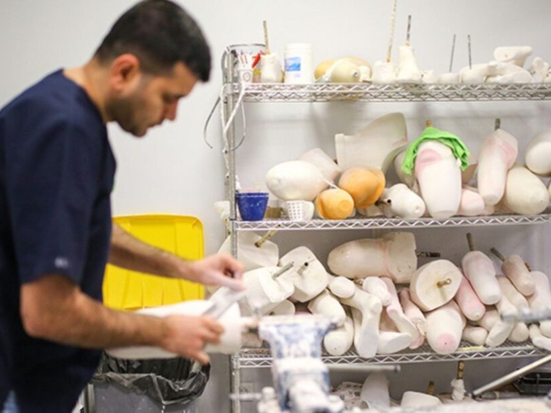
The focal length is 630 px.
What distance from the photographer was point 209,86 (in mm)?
2771

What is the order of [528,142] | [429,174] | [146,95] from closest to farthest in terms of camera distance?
[146,95]
[429,174]
[528,142]

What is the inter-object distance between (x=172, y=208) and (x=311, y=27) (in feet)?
3.32

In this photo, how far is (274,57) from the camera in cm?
244

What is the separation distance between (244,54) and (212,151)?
52 cm

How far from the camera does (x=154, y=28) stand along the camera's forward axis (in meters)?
1.20

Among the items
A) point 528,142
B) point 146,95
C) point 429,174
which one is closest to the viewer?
point 146,95

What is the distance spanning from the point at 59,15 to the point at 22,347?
74.4 inches

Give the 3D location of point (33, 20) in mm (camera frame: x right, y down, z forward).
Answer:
(-1044, -802, 2714)

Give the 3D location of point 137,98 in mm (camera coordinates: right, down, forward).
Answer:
(-270, -212, 1231)

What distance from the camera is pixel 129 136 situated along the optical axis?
2.81 meters

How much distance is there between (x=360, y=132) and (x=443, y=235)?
0.65m

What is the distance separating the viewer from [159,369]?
2598 mm

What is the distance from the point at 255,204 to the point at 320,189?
0.28 m

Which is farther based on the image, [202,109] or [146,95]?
[202,109]

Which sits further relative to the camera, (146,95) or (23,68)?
(23,68)

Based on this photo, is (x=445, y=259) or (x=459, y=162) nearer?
(x=459, y=162)

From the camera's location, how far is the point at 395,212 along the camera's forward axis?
2508 millimetres

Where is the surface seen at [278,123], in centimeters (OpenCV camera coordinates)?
(2, -37, 279)

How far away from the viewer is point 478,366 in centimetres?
296

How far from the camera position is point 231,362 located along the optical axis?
255 centimetres

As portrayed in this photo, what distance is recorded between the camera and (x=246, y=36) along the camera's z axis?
9.02 ft

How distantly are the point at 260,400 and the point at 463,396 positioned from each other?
166cm
